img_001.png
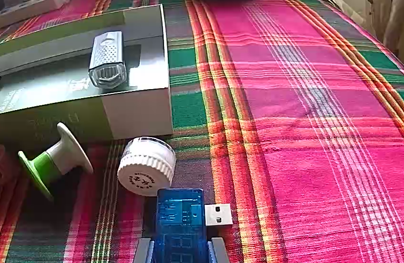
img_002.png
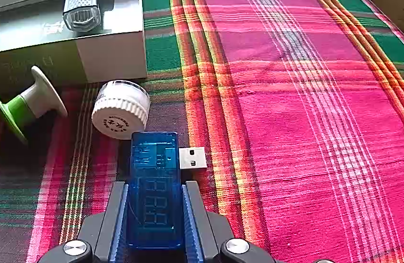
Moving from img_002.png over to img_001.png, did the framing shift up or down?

up

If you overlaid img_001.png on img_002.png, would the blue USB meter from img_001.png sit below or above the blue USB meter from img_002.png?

below

